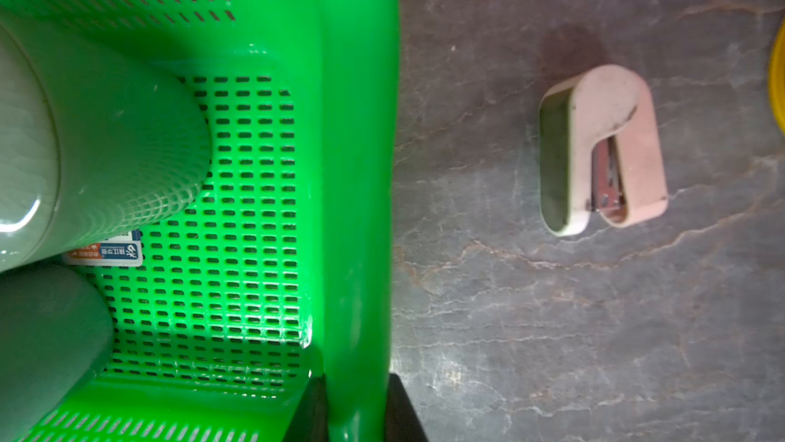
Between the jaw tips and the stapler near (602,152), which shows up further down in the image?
The jaw tips

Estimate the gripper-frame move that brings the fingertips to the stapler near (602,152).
Right by 4.1 in, up by 2.2 in and forward by 2.6 in

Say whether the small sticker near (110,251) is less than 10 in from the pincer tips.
Yes

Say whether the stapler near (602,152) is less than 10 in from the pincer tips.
Yes

